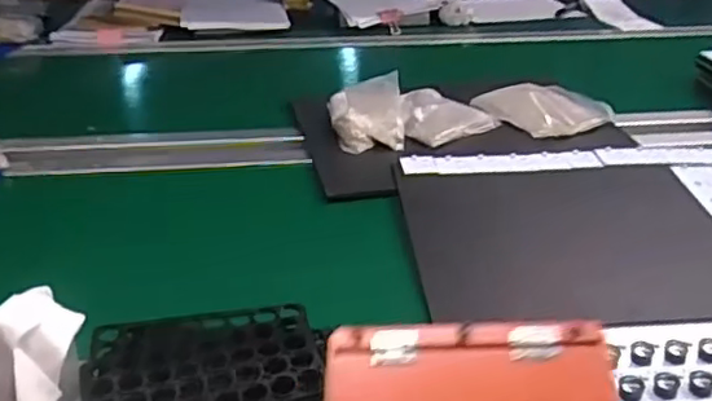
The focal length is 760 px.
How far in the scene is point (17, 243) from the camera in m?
1.077

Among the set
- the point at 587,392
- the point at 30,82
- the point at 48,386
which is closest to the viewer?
the point at 587,392

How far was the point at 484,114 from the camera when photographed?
3.894 feet

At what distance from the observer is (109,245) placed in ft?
3.469

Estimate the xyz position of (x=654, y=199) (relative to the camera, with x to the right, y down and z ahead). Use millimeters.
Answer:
(388, -1, 985)

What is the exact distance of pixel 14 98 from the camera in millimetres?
1374

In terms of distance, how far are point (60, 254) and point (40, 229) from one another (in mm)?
44

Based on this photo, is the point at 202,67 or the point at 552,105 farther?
the point at 202,67

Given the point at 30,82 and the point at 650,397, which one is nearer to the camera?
the point at 650,397

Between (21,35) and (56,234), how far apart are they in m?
0.636

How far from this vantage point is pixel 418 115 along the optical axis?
1.158 m

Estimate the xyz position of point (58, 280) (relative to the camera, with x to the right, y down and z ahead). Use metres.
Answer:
(-0.430, 0.115, 1.097)

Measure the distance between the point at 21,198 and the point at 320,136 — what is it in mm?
434

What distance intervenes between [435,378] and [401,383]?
2.0 cm

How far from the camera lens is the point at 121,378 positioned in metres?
0.633

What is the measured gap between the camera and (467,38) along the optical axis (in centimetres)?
165.2

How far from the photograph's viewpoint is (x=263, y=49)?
60.61 inches

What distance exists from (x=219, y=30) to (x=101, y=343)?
102.7 cm

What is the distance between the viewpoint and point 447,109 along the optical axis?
117.6 cm

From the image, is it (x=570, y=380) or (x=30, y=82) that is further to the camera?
(x=30, y=82)

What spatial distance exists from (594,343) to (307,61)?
3.939ft

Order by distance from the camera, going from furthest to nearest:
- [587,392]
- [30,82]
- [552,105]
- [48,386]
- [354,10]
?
[354,10]
[30,82]
[552,105]
[48,386]
[587,392]

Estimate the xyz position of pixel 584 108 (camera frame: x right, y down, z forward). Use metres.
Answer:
(0.357, -0.144, 1.182)
